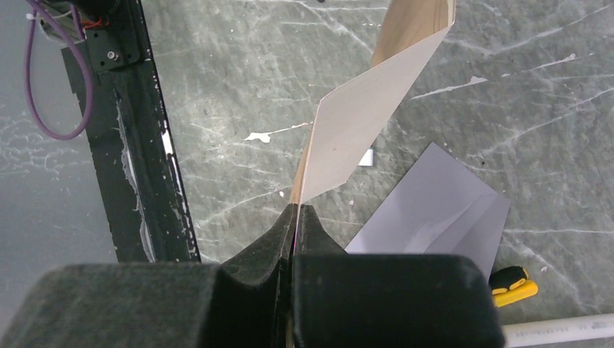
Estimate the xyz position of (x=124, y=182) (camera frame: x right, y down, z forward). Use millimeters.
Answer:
(-266, 14, 443)

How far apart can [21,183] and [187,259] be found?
271mm

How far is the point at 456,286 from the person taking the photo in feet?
0.105

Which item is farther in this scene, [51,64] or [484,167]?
[51,64]

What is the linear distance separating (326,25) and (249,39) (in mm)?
106

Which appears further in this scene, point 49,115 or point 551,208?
point 49,115

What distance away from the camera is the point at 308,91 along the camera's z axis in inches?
16.74

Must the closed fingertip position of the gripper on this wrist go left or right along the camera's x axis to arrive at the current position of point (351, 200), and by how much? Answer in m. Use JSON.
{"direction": "right", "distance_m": 0.058}

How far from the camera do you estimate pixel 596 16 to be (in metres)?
0.397

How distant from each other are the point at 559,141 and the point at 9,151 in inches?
30.13

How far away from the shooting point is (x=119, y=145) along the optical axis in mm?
442

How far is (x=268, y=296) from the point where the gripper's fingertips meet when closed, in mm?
99

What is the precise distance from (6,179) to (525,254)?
736 millimetres

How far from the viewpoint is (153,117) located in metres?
0.441

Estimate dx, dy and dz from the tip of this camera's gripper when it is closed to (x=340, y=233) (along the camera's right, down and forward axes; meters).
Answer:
(0.044, 0.064, 0.277)

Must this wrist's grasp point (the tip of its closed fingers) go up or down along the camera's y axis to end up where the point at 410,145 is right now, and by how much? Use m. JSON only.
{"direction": "up", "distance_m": 0.055}

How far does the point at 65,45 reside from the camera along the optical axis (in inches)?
17.52

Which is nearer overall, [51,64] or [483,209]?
[483,209]

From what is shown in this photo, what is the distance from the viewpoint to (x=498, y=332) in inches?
1.18

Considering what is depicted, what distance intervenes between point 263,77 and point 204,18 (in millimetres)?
119

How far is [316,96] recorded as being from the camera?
1.393 feet

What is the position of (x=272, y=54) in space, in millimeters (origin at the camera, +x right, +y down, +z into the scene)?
(-55, -160, 427)

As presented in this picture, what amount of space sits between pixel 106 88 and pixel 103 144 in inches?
3.16

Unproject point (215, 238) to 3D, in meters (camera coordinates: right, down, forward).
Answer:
(-0.136, 0.092, 0.440)

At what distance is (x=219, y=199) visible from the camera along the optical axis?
17.24 inches
